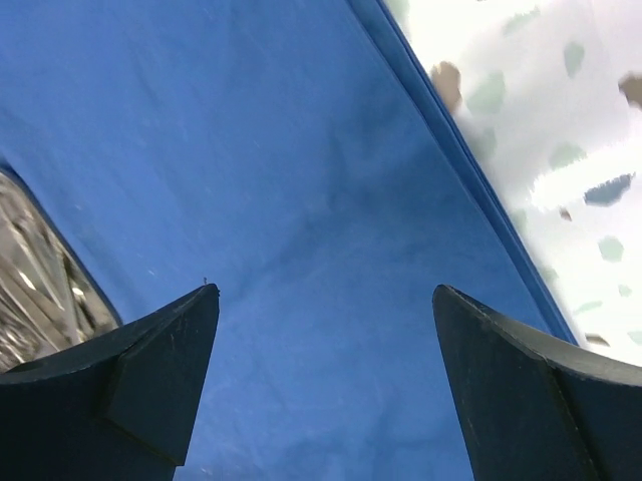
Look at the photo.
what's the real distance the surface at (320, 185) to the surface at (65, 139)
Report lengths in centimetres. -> Just about 17.3 centimetres.
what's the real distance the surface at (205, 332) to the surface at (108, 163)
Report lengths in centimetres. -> Just about 16.8 centimetres.
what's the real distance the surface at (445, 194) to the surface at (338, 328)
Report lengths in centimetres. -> Just about 10.4 centimetres.
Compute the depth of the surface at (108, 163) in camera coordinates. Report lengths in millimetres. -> That's 245 millimetres.
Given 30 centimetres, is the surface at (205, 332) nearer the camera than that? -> Yes
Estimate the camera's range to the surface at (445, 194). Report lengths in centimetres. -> 18.3 centimetres, roughly.
